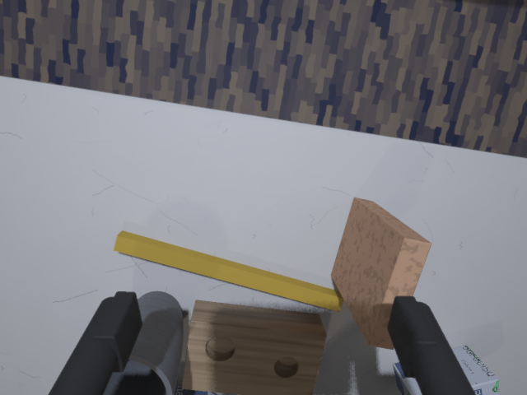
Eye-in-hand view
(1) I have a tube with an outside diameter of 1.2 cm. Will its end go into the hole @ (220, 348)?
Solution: Yes.
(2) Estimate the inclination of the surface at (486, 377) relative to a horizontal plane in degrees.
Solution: About 89 degrees.
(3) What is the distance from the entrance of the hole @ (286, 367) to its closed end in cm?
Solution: About 0.7 cm.
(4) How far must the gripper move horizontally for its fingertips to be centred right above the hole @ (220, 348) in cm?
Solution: About 7.6 cm.
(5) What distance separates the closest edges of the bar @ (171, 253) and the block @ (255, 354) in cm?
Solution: About 1.0 cm.
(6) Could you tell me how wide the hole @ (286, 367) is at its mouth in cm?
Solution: About 1.6 cm.
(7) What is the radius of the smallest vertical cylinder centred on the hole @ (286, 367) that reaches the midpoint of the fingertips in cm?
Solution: About 9.0 cm.
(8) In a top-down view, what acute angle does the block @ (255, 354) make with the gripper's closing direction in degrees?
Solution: About 9 degrees.
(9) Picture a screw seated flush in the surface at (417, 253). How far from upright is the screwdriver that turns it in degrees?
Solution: About 0 degrees.
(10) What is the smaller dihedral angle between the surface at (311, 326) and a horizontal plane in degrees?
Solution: About 90 degrees.
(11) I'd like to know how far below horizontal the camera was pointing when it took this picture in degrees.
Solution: About 76 degrees.
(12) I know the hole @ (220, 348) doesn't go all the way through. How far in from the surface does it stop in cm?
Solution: About 0.5 cm.
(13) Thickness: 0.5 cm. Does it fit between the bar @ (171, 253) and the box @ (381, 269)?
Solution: Yes.
